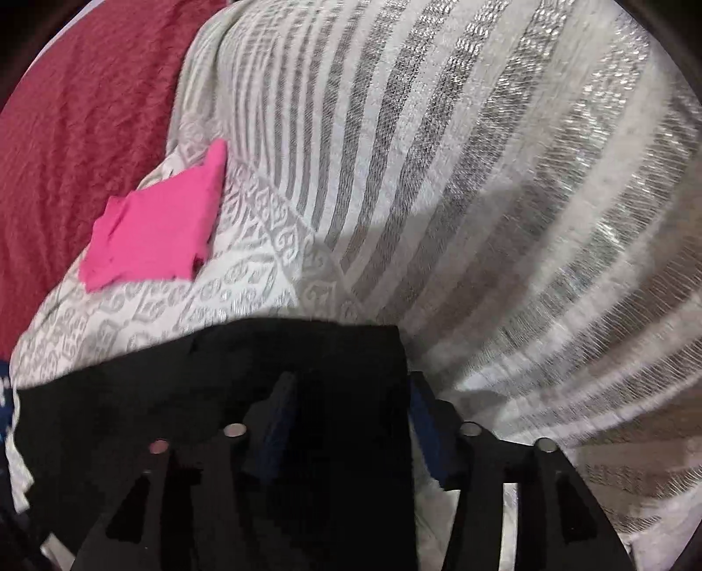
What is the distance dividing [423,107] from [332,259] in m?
0.108

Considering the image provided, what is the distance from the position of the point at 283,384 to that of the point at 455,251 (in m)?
0.085

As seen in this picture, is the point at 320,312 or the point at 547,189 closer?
the point at 547,189

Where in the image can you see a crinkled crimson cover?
[79, 110]

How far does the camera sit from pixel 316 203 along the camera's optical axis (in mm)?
156

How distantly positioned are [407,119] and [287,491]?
0.160 m

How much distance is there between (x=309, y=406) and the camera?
123 mm

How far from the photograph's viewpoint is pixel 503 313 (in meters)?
0.088

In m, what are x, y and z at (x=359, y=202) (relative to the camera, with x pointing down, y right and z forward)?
(-0.048, 0.004, 0.123)

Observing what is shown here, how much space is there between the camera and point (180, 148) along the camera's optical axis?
0.998 feet

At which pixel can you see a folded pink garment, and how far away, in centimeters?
[153, 236], 25.3 centimeters

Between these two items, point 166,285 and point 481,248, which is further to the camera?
point 166,285

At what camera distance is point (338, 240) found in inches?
6.03

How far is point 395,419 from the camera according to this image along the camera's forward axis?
0.375 feet

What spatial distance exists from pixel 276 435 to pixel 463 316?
8.4 centimetres

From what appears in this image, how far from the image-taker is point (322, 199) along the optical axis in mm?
149

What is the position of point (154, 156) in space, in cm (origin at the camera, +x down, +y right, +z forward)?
(-24.7, -33.6, 31.6)

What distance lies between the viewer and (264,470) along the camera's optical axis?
6.2cm

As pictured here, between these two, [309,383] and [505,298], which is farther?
[309,383]
